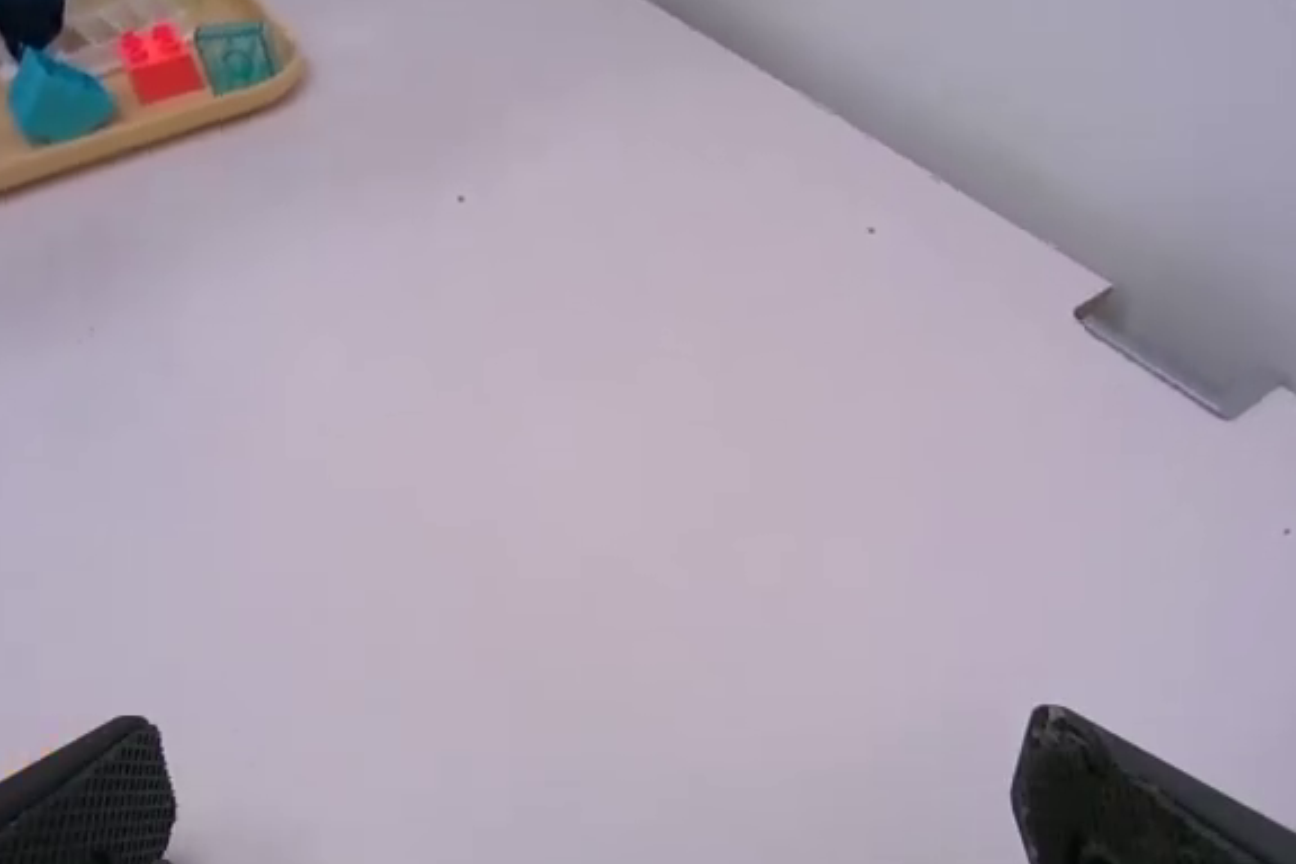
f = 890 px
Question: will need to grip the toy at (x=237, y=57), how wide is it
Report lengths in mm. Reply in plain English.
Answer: The toy at (x=237, y=57) is approximately 33mm in width.

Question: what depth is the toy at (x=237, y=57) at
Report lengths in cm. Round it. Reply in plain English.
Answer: The toy at (x=237, y=57) has a depth from the camera of 43cm.

